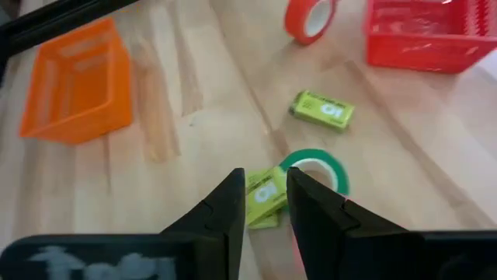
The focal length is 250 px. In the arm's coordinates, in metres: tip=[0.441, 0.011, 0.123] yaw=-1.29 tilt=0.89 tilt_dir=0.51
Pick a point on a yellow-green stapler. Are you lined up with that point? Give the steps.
Yellow-green stapler: at (262, 198)
Going straight down, the gripper lands at: (301, 232)
Gap right in the picture ≈ -0.025 m
Gap up in the picture ≈ 0.023 m
Picture right, in the arm's axes = (cos(yaw), sin(yaw)) = (cos(-1.29), sin(-1.29)) = (0.277, -0.961)
Picture up, in the arm's axes = (-sin(yaw), cos(yaw)) = (0.961, 0.277)
Move = gap right × picture right + gap up × picture up = -0.025 × (0.277, -0.961) + 0.023 × (0.961, 0.277) = (0.015, 0.030) m
New position = tip + move = (0.441, 0.011) + (0.015, 0.030) = (0.456, 0.041) m
Length of the move = √(0.015² + 0.030²) = 0.034 m
Lined up (within 0.02 m)? 0.034 ≥ 0.02, so no
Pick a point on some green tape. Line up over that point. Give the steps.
Green tape: at (315, 168)
Going straight down, the gripper lands at: (301, 232)
Gap right in the picture ≈ 0.020 m
Gap up in the picture ≈ 0.058 m
Picture right, in the arm's axes = (cos(yaw), sin(yaw)) = (cos(-1.29), sin(-1.29)) = (0.277, -0.961)
Picture up, in the arm's axes = (-sin(yaw), cos(yaw)) = (0.961, 0.277)
Move = gap right × picture right + gap up × picture up = 0.020 × (0.277, -0.961) + 0.058 × (0.961, 0.277) = (0.061, -0.003) m
New position = tip + move = (0.441, 0.011) + (0.061, -0.003) = (0.502, 0.008) m
Length of the move = √(0.061² + (-0.003)²) = 0.061 m
Lined up already (within 0.02 m)? 0.061 ≥ 0.02, so no
